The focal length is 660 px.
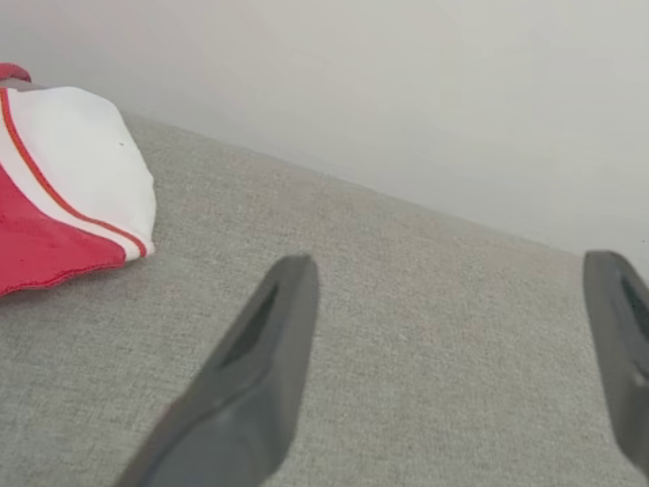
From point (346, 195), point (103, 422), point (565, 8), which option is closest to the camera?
point (103, 422)

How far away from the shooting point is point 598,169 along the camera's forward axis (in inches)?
26.08

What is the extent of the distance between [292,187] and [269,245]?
0.078 m

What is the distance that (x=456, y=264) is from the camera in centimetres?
41.1

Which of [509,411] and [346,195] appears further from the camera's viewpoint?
[346,195]

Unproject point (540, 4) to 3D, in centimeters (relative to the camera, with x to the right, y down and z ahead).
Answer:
(19.5, -22.0, 57.4)

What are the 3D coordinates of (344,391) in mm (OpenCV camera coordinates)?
(9, 64, 291)

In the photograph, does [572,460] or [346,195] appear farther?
[346,195]

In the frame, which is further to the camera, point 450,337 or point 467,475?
point 450,337

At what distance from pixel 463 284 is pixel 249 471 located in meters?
0.322

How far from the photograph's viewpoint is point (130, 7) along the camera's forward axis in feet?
1.947

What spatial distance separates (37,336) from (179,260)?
0.074m

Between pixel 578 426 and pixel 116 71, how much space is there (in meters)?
0.499

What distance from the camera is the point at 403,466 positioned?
26.8 centimetres

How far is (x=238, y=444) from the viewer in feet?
0.266

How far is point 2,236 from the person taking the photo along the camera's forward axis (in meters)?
0.283

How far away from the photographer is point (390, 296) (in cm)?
35.5

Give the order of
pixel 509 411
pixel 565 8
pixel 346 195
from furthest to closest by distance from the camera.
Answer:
pixel 565 8 > pixel 346 195 > pixel 509 411

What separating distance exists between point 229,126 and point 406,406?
0.417 metres

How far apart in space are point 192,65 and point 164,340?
38.7cm

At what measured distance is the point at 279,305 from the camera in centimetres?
9.7

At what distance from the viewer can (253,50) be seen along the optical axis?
609 mm

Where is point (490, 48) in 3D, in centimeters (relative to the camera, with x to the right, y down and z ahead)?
(15.3, -18.3, 59.7)
